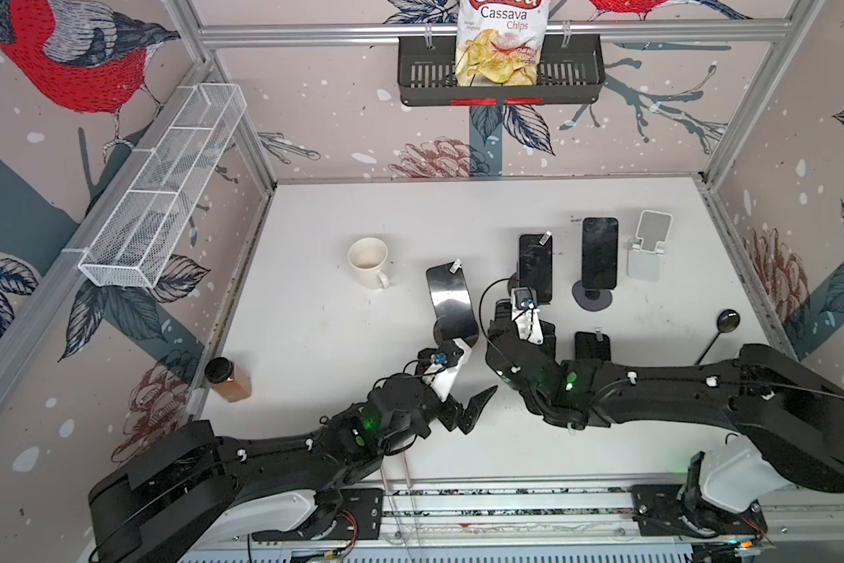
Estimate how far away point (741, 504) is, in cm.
61.0
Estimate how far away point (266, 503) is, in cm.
55.6
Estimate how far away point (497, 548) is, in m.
0.717
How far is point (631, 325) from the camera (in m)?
0.964
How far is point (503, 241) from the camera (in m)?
1.103
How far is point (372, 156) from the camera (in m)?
1.231
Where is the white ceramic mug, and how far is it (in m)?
(368, 255), 1.002 m
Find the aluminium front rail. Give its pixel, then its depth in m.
(600, 515), 0.758 m
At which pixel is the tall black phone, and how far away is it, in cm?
(599, 261), 94.3 cm
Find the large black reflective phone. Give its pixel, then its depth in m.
(448, 287), 0.876 m
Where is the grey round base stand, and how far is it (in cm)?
(594, 299), 100.1 cm
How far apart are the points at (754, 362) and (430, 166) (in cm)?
92.0
